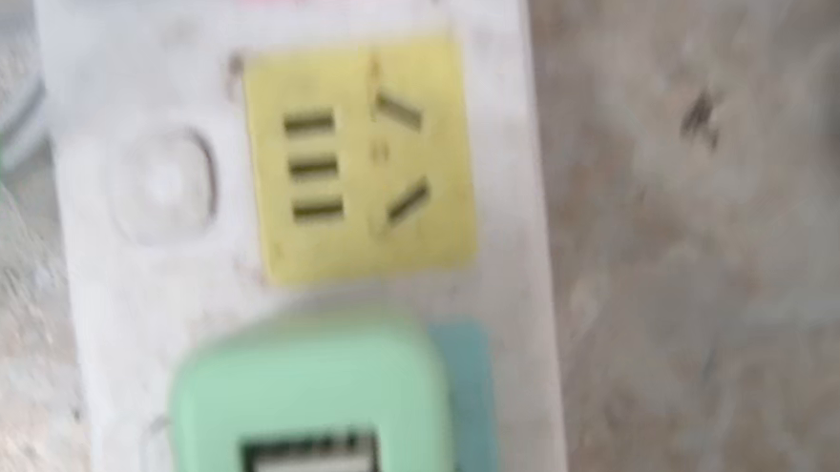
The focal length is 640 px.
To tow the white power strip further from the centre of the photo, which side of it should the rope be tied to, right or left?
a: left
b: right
a: left
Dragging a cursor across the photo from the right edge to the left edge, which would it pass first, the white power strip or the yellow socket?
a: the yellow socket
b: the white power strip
a: the yellow socket
